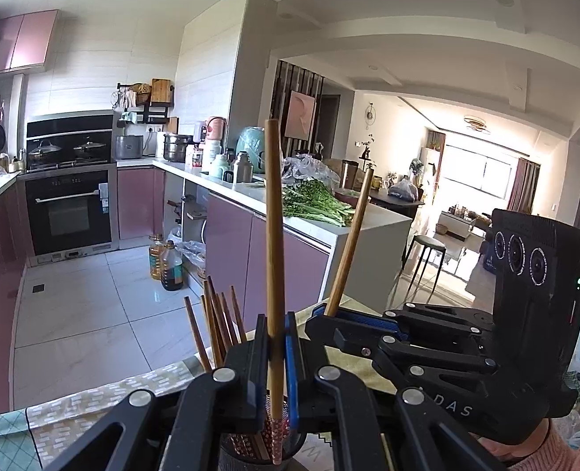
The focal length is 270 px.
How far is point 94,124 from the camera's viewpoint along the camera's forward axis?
185.0 cm

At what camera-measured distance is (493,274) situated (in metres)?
3.073

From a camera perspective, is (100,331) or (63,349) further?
(100,331)

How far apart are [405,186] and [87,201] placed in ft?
9.068

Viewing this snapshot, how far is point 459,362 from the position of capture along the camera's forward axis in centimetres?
9.6

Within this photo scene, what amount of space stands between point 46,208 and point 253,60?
1.943 metres

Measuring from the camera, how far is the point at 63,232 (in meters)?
1.658

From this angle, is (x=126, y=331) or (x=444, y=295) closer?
(x=126, y=331)

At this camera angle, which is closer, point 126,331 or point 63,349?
point 63,349

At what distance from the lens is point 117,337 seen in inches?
46.89

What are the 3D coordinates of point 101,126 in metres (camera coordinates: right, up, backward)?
(-1.694, 1.030, -1.902)

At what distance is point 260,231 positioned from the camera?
1.083m

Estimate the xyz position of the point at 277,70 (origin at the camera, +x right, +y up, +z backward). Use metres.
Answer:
(-0.140, 2.237, -3.192)

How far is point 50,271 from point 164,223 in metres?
1.080

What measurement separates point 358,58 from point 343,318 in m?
3.796

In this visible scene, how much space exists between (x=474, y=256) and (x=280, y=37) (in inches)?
172.45

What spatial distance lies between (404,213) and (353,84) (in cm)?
321.6

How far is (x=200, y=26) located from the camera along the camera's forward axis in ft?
6.166

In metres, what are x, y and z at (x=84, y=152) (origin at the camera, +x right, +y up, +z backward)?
(-1.672, 0.723, -1.703)

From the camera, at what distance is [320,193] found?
958 millimetres

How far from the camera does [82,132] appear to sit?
175.9 cm

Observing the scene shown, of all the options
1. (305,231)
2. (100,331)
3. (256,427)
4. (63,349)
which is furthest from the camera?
(100,331)

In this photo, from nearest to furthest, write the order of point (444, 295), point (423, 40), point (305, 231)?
point (305, 231), point (423, 40), point (444, 295)
